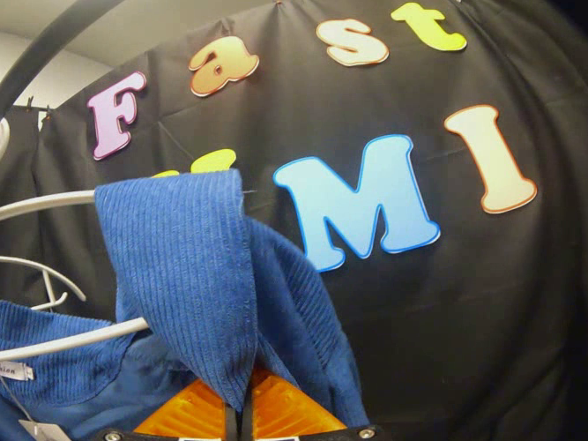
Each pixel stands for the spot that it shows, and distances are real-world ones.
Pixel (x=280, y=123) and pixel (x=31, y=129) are one hundred twenty-four centimetres apart.
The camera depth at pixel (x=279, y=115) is sixty-nine centimetres.
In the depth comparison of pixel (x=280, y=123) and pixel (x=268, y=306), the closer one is pixel (x=268, y=306).
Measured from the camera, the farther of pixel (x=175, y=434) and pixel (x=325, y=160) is pixel (x=325, y=160).
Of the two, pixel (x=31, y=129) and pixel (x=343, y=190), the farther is pixel (x=31, y=129).
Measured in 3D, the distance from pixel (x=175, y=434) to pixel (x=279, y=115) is seventy-four centimetres.
